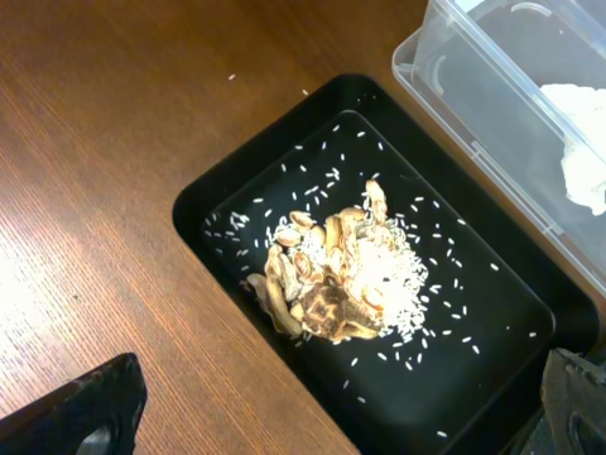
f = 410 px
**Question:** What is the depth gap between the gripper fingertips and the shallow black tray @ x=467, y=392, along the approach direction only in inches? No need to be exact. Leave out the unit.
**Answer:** 6

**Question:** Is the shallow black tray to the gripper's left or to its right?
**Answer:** right

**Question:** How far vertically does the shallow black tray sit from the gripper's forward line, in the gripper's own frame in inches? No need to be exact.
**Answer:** down: 7

